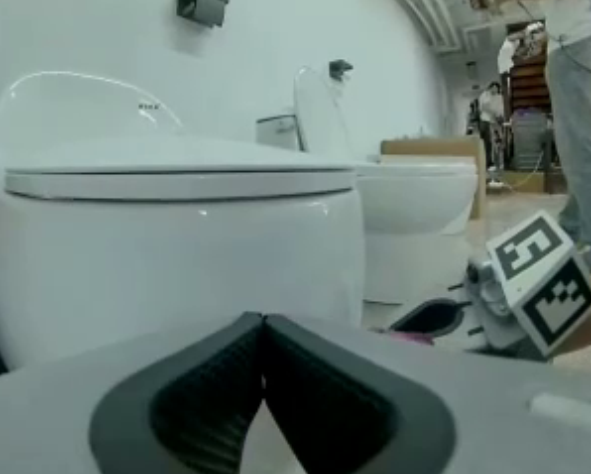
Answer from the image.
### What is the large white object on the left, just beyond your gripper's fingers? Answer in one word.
Toilet

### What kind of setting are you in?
You are indoors, in a room with bathroom fixtures along a pale wall.

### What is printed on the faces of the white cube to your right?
Black-and-white square marker patterns

### Quick one: depth of the spot at (217, 90)? Tell me briefly.
I'd estimate 42.0 inches.

### From where this photo was taken, how far away is the toilet at pixel (163, 242)? Tell me briefly.
That's 6.7 inches.

